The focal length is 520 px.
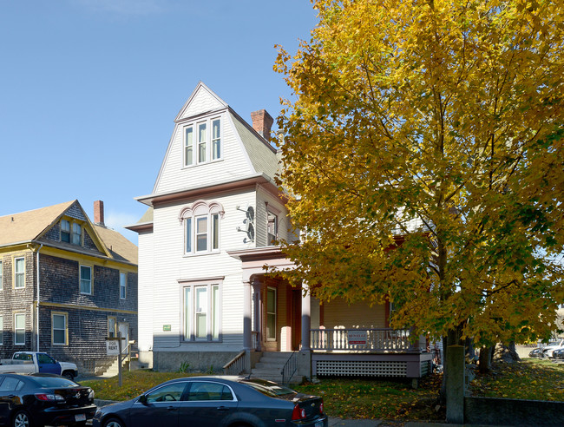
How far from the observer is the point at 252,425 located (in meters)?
9.05

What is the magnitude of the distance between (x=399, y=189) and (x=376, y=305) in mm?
11857

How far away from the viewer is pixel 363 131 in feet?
34.7

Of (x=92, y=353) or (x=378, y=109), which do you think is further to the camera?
(x=92, y=353)

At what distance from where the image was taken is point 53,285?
30984mm

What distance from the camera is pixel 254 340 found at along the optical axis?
21469mm

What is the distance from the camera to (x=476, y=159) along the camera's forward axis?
32.9ft

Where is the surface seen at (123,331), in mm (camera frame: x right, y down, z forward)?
(-10937, 8120, 36156)

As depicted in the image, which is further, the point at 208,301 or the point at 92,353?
the point at 92,353

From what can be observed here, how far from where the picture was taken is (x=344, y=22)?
11.7m

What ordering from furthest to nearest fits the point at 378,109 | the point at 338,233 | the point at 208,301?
the point at 208,301 → the point at 338,233 → the point at 378,109

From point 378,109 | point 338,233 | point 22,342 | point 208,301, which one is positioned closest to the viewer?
point 378,109

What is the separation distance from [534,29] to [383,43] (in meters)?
3.39

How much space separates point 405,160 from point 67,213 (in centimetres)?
2753

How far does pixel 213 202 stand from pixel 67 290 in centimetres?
1401

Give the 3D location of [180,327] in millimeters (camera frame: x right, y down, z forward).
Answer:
(-4592, 5139, 23578)

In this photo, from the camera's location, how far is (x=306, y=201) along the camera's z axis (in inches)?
505

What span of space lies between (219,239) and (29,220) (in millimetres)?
16519

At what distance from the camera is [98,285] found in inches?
1364

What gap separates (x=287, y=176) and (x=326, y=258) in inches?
89.7

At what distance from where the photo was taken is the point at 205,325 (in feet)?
76.2

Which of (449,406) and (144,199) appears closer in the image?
(449,406)

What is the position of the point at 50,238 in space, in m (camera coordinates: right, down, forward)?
(-13.92, 1.49, 31.52)
